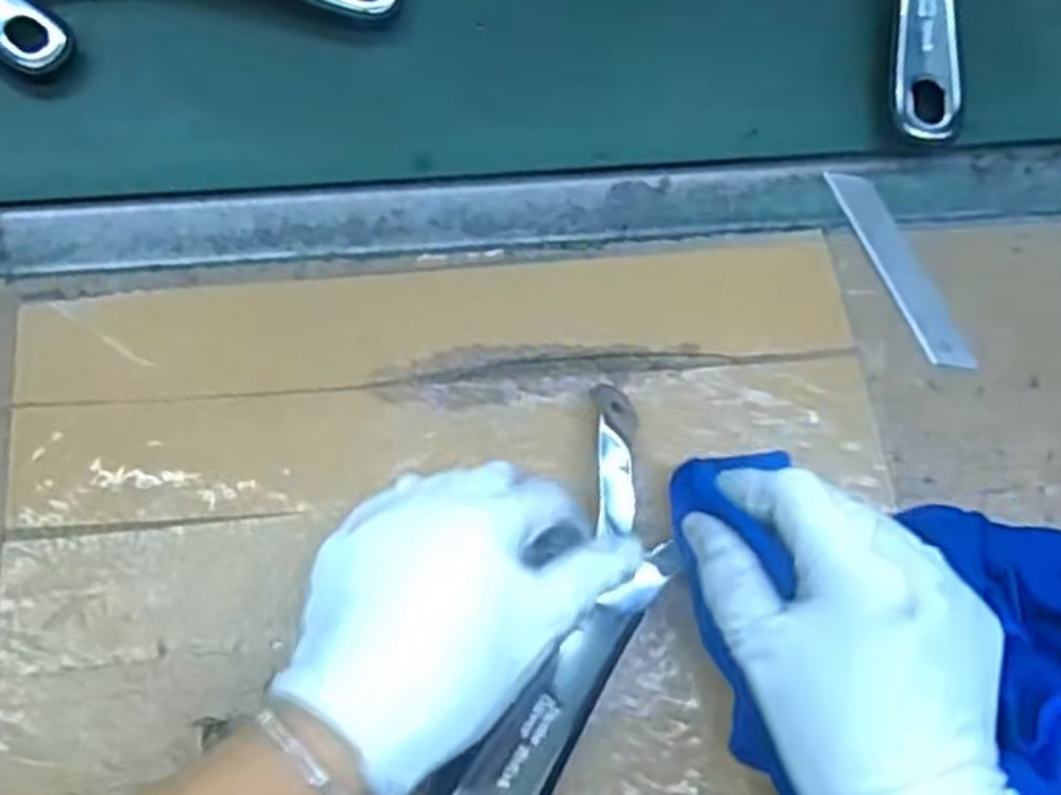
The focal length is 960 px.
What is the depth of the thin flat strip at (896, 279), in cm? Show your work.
Opposite edges: (842, 172), (960, 370)
True span ≈ 10.5 cm
Apparent span = sqrt((960 - 842)^2 + (370 - 172)^2) = 230 px
Distance from the camera = focal length * true span / apparent span = 960 * 10.5 / 230 = 43.8 cm
